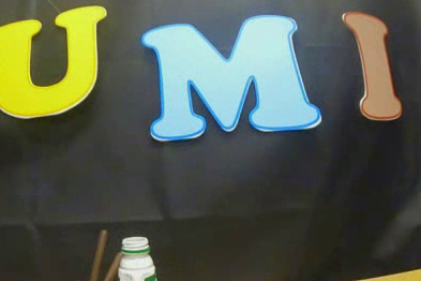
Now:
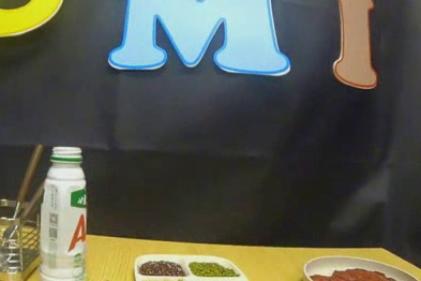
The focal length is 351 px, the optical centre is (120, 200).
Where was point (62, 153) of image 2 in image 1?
[132, 246]
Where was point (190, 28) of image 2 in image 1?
[223, 90]
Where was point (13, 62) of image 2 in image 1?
[58, 139]
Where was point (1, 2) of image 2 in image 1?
[36, 78]
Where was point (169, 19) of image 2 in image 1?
[202, 84]
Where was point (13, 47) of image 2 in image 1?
[56, 124]
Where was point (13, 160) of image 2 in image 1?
[73, 234]
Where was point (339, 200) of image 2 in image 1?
[379, 229]
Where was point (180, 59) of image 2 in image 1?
[218, 125]
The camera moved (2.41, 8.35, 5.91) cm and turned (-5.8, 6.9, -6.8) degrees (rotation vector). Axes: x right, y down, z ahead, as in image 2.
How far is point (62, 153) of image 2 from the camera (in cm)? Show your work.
In image 1: (132, 246)
Lens distortion: too large to triangulate
Estimated depth ≈ 42.6 cm
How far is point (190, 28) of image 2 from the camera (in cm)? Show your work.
In image 1: (223, 90)
Lens distortion: too large to triangulate
Estimated depth ≈ 61.1 cm
